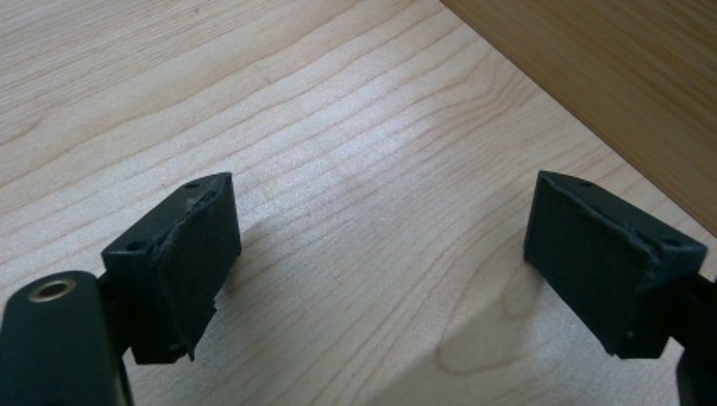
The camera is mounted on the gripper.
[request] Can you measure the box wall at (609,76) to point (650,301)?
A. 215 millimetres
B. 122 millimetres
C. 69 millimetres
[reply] C
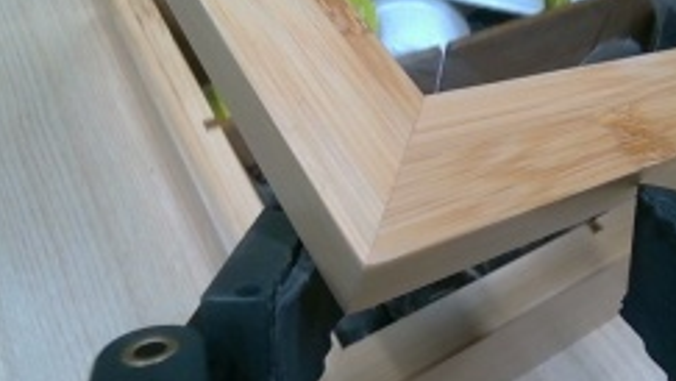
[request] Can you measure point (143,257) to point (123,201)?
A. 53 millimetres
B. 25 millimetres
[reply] B
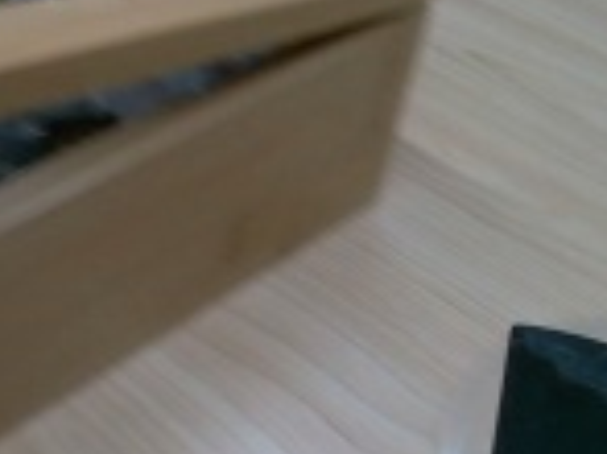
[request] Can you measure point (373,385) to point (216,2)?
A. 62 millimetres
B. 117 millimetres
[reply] B
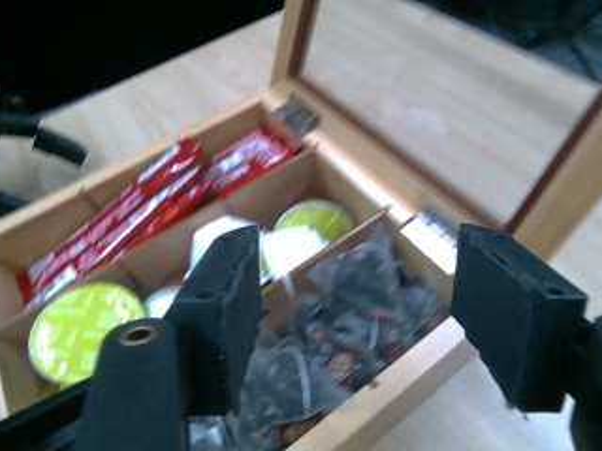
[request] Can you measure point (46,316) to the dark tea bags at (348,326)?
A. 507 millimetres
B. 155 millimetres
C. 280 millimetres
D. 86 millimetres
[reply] B
